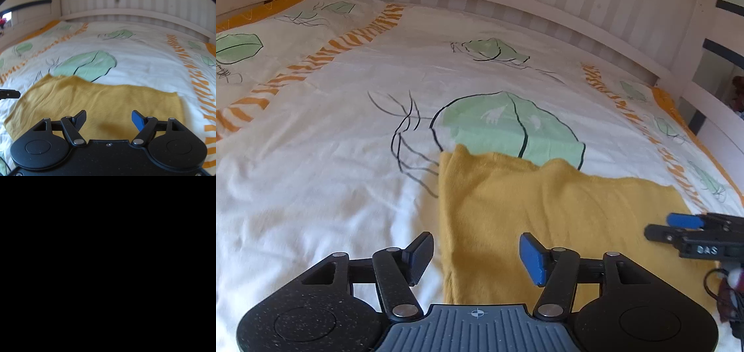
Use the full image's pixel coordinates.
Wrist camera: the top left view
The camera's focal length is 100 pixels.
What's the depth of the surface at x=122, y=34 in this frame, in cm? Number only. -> 65.7
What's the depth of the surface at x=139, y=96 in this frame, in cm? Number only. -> 20.7
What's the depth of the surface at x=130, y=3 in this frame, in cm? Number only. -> 70.7
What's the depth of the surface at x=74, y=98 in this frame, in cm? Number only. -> 21.1
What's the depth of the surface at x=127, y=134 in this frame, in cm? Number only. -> 14.5
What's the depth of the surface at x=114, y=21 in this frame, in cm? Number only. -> 85.8
